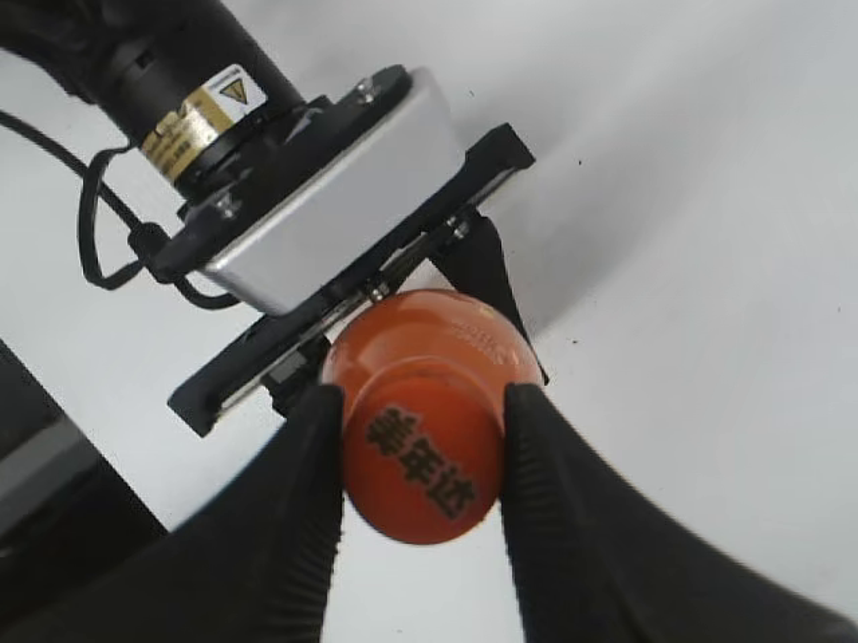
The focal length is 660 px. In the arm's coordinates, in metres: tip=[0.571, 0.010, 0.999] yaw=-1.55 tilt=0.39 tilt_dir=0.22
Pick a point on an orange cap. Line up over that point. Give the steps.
Orange cap: at (418, 452)
Where the gripper would land: (425, 436)
Gap right in the picture ≈ -0.001 m
Gap up in the picture ≈ 0.001 m
Picture right, in the arm's axes = (cos(yaw), sin(yaw)) = (cos(-1.55), sin(-1.55)) = (0.021, -1.000)
Picture up, in the arm's axes = (-sin(yaw), cos(yaw)) = (1.000, 0.021)
Move = gap right · picture right + gap up · picture up = -0.001 · (0.021, -1.000) + 0.001 · (1.000, 0.021) = (0.001, 0.001) m
New position = tip + move = (0.571, 0.010) + (0.001, 0.001) = (0.572, 0.011) m
Distance to move = √(0.001² + 0.001²) = 0.001 m
Lined up already (within 0.02 m)? 0.001 < 0.02, so yes
